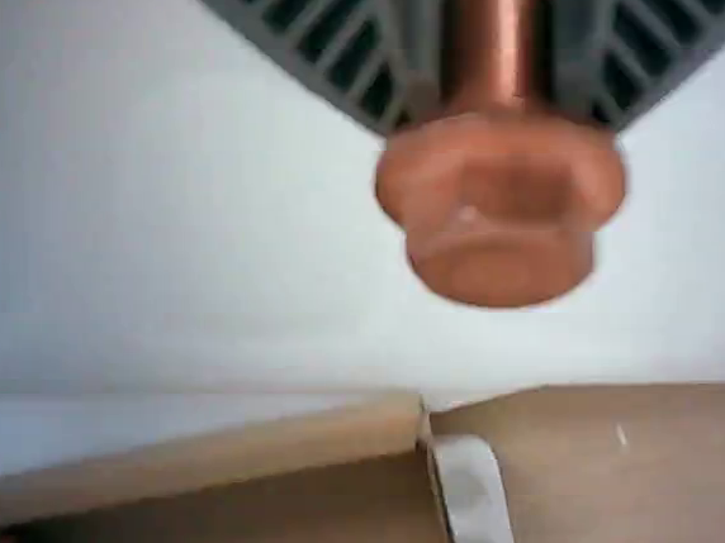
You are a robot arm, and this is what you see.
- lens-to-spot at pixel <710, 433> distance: 9.7 inches
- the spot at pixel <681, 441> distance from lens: 9.6 inches
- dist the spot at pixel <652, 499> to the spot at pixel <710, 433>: 1.4 inches
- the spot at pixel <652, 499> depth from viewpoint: 9.7 inches
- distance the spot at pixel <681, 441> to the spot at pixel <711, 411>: 0.7 inches
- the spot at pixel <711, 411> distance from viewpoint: 9.7 inches
